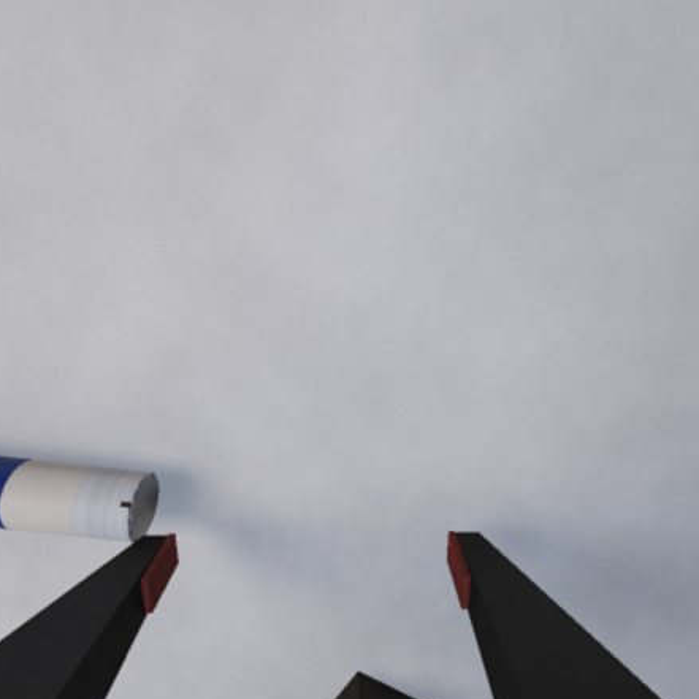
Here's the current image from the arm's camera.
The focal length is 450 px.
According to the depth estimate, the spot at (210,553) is 136 millimetres from the camera.
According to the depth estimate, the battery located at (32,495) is 113 millimetres from the camera.
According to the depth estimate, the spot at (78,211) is 112 millimetres from the camera.
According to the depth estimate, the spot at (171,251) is 114 millimetres from the camera.
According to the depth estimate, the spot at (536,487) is 127 millimetres from the camera.
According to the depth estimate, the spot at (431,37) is 101 millimetres from the camera.
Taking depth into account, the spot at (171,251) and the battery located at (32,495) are 70 millimetres apart.
